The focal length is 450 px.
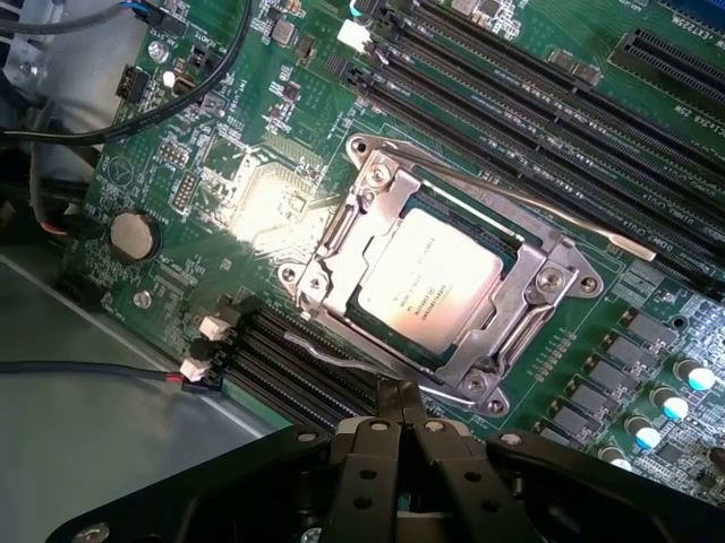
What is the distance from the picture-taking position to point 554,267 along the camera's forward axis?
150 millimetres

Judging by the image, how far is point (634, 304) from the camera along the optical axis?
0.151 m

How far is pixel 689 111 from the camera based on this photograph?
5.42 inches

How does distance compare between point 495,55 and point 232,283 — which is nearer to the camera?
point 495,55

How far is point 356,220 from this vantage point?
16.1 cm

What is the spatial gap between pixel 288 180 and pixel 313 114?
0.085 ft

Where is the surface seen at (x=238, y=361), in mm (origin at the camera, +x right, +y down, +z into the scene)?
(-51, 35, 185)

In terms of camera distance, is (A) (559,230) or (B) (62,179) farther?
(B) (62,179)

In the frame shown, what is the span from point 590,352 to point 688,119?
0.081 metres

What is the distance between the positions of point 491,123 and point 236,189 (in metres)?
0.098

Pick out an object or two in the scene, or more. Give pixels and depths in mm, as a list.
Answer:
- round silver coin battery (134, 234): 183 mm
- thin metal latch lever (539, 204): 150 mm
- green motherboard (244, 191): 175 mm
- cpu (427, 281): 157 mm

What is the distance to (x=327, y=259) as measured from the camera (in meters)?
0.166

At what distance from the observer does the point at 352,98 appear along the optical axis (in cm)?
15.9

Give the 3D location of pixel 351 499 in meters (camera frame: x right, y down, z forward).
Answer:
(-0.002, 0.038, 0.075)

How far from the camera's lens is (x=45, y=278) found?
0.645 ft

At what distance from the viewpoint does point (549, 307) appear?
0.153 metres

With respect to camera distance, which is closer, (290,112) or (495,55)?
(495,55)

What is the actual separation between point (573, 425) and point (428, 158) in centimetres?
10.7
